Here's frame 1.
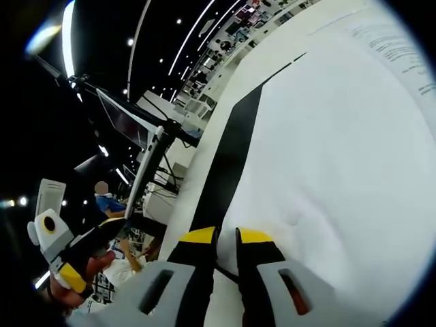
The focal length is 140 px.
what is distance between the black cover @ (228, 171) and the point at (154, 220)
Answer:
The distance is about 164.1 centimetres.
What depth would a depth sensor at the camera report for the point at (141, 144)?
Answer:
It's roughly 51.5 centimetres from the lens.
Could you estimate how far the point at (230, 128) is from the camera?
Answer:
It's about 27.8 centimetres away.
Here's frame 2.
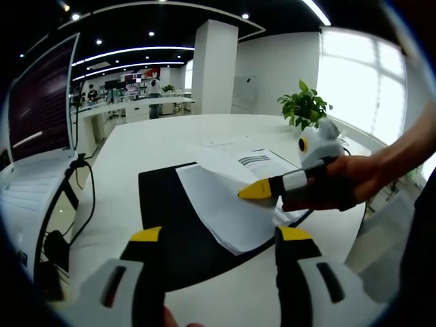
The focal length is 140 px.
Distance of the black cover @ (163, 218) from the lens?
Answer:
Close to 24.7 centimetres.
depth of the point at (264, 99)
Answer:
Somewhere near 283.7 centimetres.
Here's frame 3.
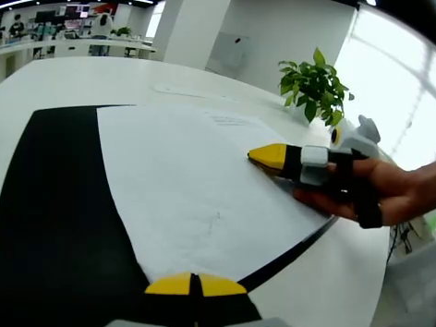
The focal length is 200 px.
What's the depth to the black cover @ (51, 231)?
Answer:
9.3 centimetres from the camera.
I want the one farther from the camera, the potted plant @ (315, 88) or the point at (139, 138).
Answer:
Farther: the potted plant @ (315, 88)
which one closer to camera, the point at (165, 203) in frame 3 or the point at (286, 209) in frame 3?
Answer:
I'd say the point at (165, 203) in frame 3.
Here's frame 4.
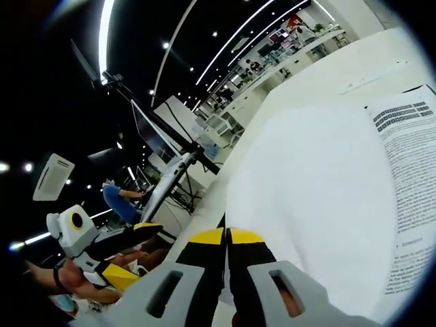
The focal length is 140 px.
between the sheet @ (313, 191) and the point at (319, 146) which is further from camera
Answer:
The point at (319, 146) lies farther out.
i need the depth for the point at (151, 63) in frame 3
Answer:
Maybe 80.3 centimetres.
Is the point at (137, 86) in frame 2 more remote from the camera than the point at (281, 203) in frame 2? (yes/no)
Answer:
yes
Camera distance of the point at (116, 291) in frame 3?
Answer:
Somewhere near 8.6 centimetres.
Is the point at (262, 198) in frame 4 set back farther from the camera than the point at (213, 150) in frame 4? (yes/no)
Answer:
no
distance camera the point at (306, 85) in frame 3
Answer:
About 78.8 centimetres from the camera.
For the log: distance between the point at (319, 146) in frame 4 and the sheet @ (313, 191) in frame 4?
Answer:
Around 8.8 centimetres, point to point.
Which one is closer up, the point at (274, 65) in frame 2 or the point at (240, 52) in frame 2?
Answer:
The nearer one is the point at (274, 65) in frame 2.
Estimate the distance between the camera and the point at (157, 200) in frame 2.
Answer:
The depth is 28.9 centimetres.
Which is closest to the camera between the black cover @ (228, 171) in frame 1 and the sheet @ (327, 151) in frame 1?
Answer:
The sheet, I think.
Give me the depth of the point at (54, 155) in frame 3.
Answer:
14.8 centimetres, roughly.
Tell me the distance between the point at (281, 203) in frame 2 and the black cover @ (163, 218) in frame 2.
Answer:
Straight line: 25.0 centimetres.
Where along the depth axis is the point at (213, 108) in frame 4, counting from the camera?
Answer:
Its depth is about 513.4 centimetres.
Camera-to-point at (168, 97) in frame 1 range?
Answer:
Depth: 462.6 centimetres.
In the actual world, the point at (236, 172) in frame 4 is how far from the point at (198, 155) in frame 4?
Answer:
My estimate is 22.0 centimetres.
